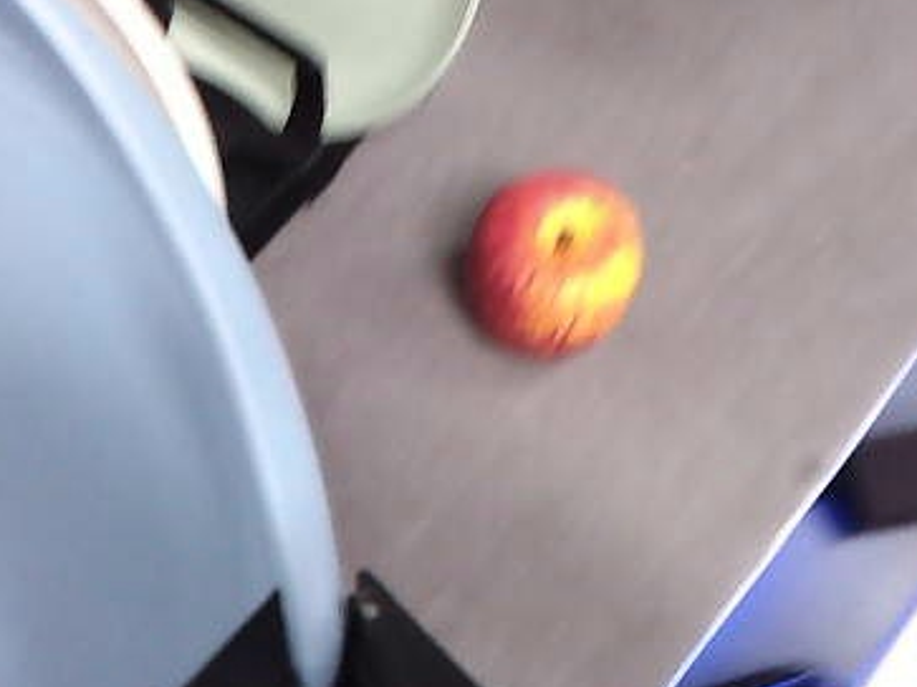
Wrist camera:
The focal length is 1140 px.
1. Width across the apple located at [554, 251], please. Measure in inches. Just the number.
2.9
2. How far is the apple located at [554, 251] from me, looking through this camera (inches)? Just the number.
18.4
